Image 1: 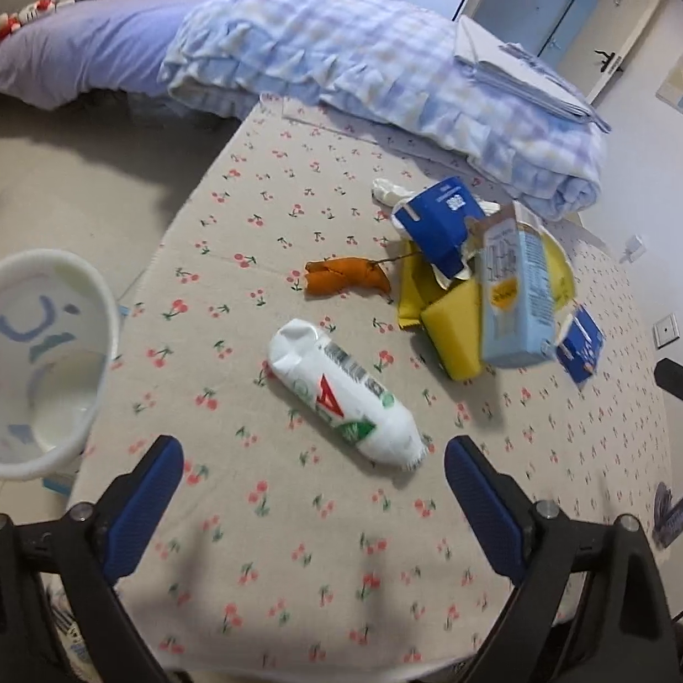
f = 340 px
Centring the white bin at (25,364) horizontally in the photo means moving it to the right.
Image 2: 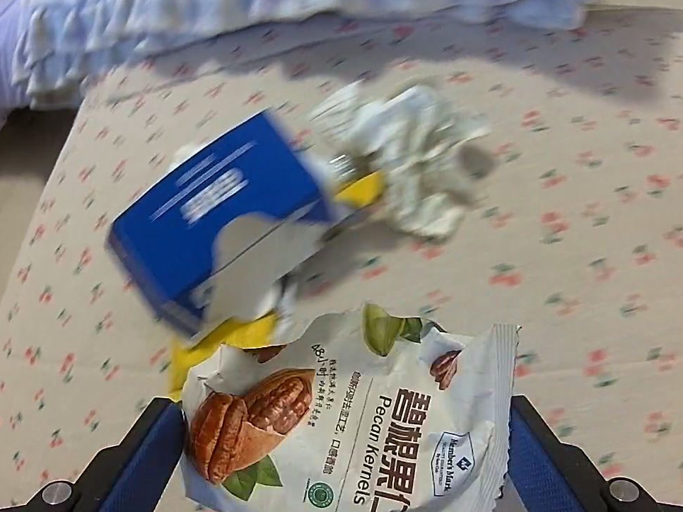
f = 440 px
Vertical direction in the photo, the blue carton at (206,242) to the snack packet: down.
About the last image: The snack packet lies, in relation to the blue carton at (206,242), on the right side of it in the image.
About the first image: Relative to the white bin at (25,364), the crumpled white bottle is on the right in the image.
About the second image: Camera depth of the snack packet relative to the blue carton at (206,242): closer.
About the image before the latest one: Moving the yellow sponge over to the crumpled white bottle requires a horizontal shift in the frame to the left.
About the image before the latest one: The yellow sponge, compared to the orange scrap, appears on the right side in the image.
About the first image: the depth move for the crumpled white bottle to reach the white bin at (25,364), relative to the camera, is farther
